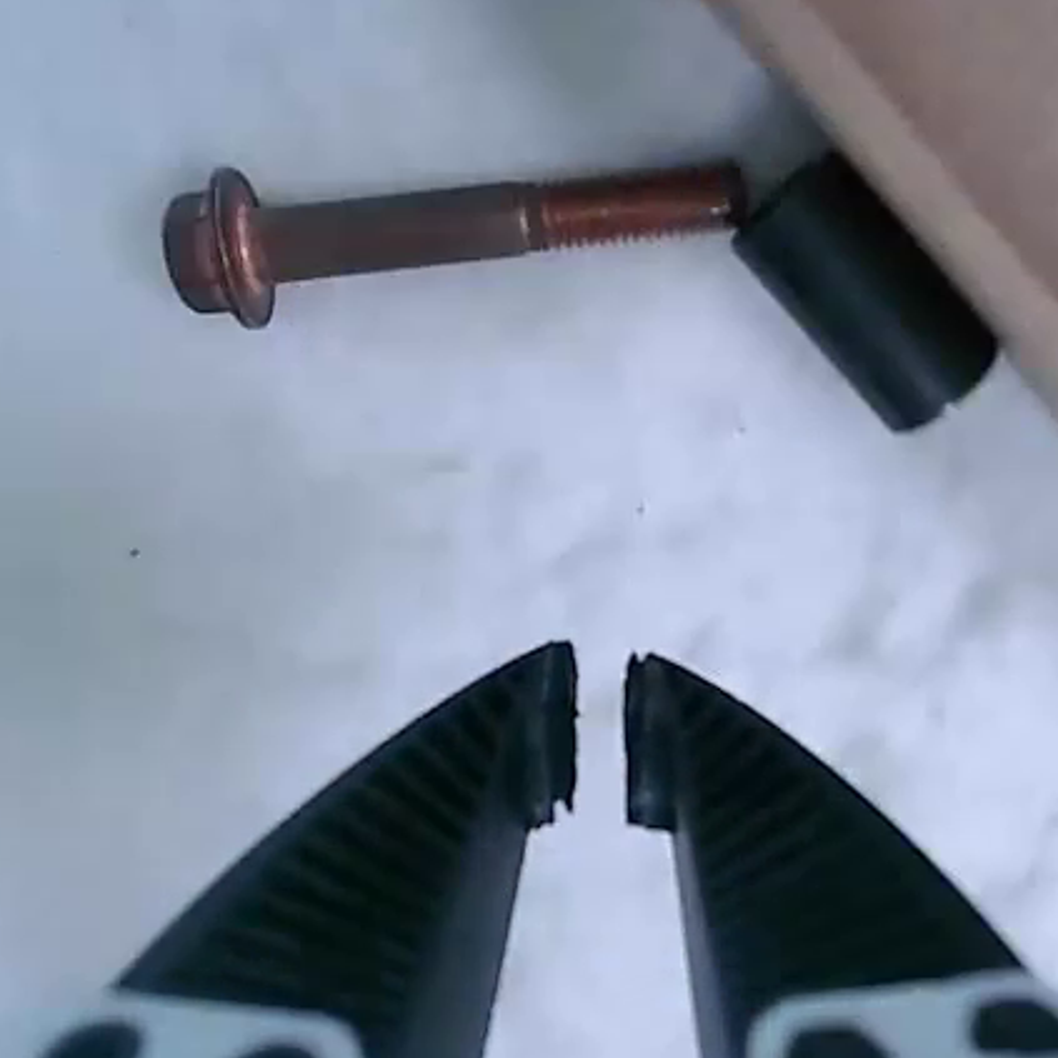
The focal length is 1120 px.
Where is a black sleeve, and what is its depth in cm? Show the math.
Pixel: (869, 293)
Opposite edges: (773, 188), (958, 399)
Size in pixels = √((958 - 773)² + (399 - 188)²) = 281 px
Physical size ≈ 3.7 cm
Depth = focal length × physical size / size in pixels = 1120 × 3.7 / 281 = 14.7 cm
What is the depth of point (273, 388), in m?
0.17
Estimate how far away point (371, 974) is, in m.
0.09
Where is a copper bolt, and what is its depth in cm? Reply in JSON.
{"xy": [446, 223], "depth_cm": 15.0}
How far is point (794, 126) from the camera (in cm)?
15.4
